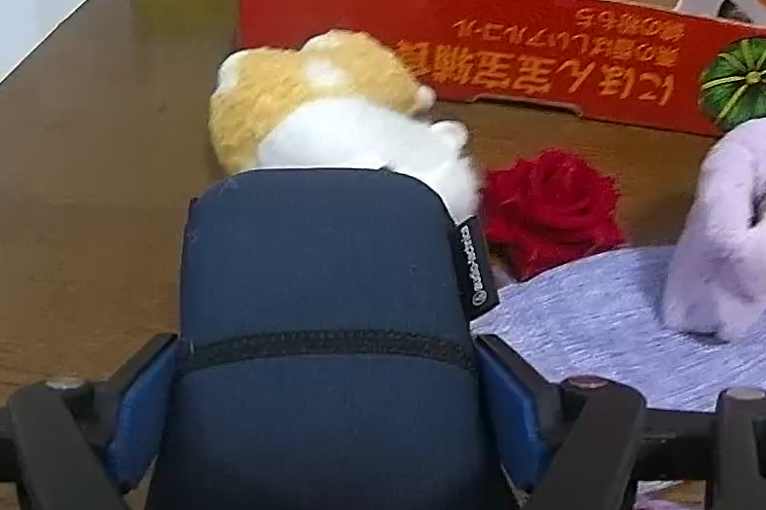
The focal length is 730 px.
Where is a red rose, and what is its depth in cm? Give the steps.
Location: (552, 204)
Endpoints: (533, 159), (569, 260)
Size in pixels = √((569 - 533)² + (260 - 159)²) = 107 px
Real size ≈ 4.0 cm
Distance = focal length · real size / size in pixels = 730 · 4.0 / 107 = 27.3 cm
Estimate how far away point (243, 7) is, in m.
0.381
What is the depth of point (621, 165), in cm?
34.3
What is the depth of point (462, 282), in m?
0.162
